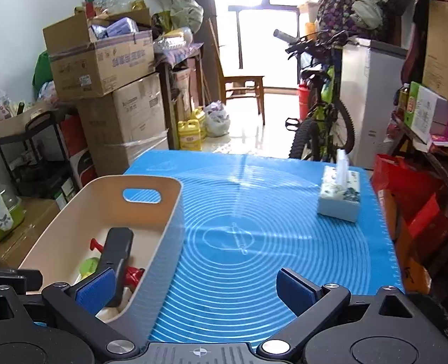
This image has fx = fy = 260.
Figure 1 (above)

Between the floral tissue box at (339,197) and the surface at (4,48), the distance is 165 centimetres.
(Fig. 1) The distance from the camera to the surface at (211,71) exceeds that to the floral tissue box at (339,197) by 162 centimetres.
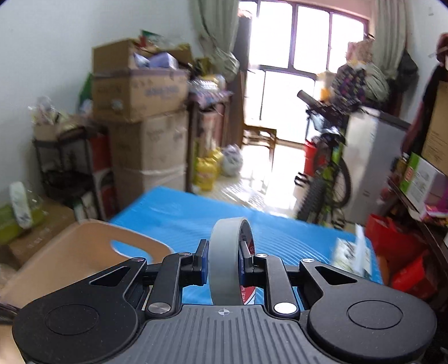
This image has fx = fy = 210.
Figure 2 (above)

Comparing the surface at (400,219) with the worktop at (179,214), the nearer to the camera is the worktop at (179,214).
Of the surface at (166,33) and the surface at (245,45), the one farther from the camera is the surface at (245,45).
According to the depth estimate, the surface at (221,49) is 165 centimetres from the camera.
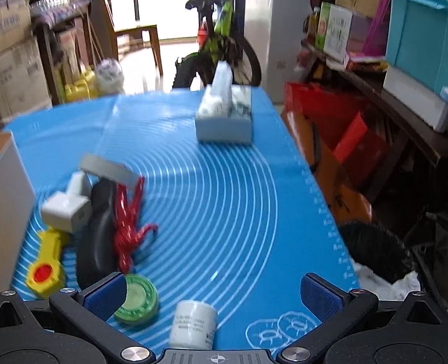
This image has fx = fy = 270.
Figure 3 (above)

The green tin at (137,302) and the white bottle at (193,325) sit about 6 centimetres from each other.
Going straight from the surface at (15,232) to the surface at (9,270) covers 5 centimetres.
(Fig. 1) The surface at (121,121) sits 108 centimetres from the camera.
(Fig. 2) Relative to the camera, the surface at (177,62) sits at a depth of 105 centimetres.
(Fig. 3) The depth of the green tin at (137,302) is 23 centimetres.
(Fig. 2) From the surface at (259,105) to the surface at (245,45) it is 111 centimetres.
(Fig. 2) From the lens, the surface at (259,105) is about 296 centimetres away.
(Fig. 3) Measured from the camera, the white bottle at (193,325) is 20 centimetres away.
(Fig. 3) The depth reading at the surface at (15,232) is 27 centimetres.
